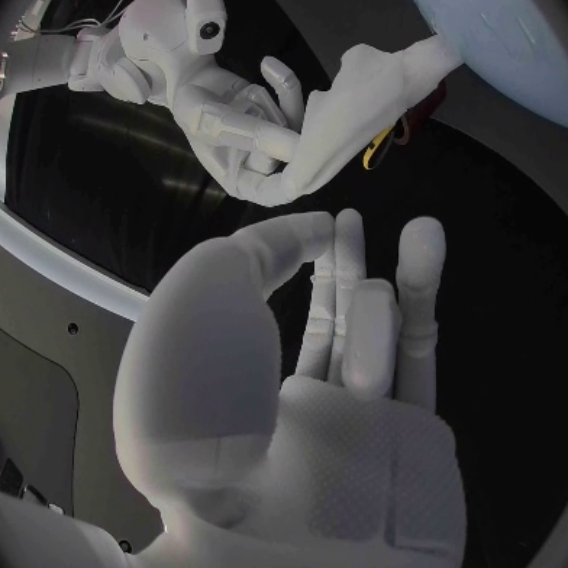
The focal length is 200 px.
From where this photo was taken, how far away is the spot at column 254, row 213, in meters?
1.122 meters
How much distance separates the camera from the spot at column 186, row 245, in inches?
47.8 inches
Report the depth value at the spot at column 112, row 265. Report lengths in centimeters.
115.7 centimeters
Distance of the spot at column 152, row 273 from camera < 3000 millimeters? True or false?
True
